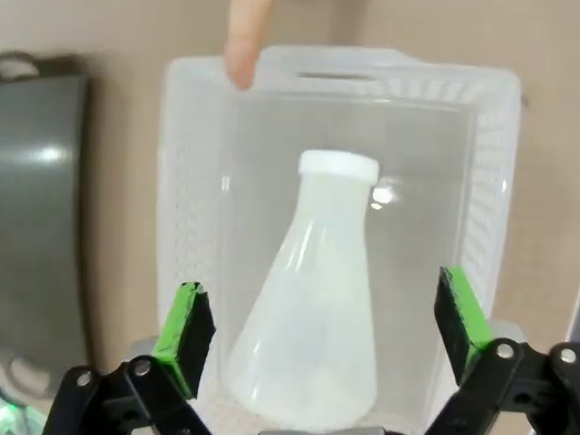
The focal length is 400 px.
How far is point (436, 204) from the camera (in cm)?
28.3
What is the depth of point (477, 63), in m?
0.268
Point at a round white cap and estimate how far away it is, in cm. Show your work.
Pixel: (327, 162)
Edge pixels: (300, 159), (377, 170)
Apparent size = √((377 − 300)² + (170 − 159)²) = 78 px
Actual size ≈ 4.9 cm
Distance from the camera = focal length × actual size ÷ apparent size = 400 × 4.9 ÷ 78 = 25.1 cm
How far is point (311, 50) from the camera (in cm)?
22.0
